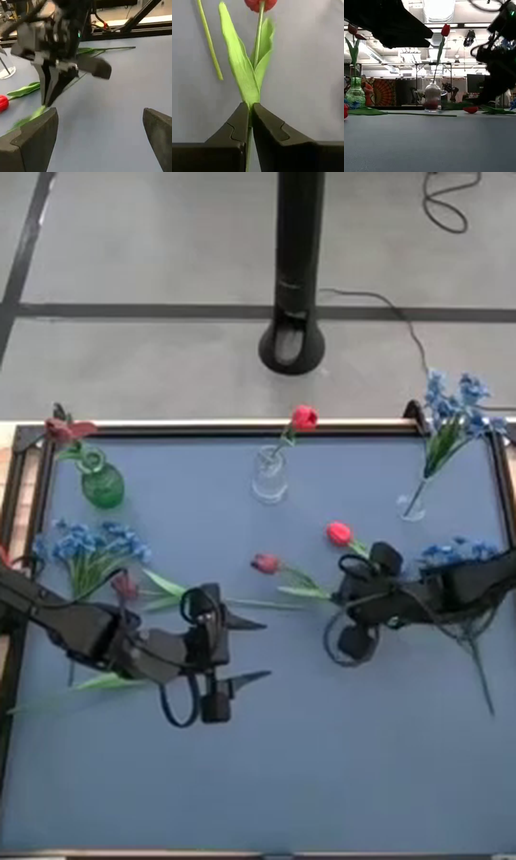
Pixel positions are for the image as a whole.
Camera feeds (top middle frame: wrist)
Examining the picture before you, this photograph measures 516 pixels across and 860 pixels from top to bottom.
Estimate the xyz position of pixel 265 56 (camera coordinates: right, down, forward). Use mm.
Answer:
(6, -26, 140)

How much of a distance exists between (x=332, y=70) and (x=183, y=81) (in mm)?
168

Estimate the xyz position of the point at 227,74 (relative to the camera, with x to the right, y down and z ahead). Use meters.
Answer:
(-0.033, -0.012, 0.167)

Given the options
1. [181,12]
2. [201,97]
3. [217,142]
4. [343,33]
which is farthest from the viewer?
[343,33]

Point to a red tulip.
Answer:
[260,4]

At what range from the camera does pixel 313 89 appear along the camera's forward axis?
6.95 inches

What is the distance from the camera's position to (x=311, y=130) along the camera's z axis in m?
0.16

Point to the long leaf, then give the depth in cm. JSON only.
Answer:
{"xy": [240, 60], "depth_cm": 12.3}

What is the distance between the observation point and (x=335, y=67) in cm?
19.4

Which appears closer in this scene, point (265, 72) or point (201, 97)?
point (201, 97)

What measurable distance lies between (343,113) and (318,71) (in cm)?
5.1

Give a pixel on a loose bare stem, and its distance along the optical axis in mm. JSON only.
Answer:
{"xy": [209, 40], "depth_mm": 180}

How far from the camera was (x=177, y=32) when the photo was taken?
181 mm

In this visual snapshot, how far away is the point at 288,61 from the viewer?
0.616 feet

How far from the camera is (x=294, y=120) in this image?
0.16 meters

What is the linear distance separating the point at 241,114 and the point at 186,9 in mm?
188

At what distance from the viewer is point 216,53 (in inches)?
6.97

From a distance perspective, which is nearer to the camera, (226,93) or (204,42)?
(226,93)

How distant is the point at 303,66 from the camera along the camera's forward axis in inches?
7.39

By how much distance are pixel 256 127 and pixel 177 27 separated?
171mm
